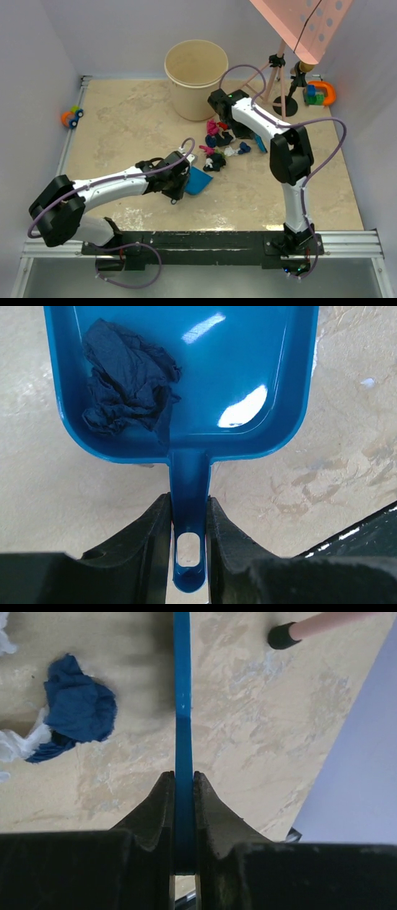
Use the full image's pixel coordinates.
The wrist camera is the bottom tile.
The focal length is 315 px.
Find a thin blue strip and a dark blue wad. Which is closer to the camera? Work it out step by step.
Thin blue strip: pixel (182, 693), depth ≈ 14.5 cm
Dark blue wad: pixel (78, 707), depth ≈ 17.6 cm
Depths: 14.5 < 17.6
Answer: thin blue strip
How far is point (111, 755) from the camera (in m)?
0.23
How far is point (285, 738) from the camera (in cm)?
37.9
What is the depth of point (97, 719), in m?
0.19
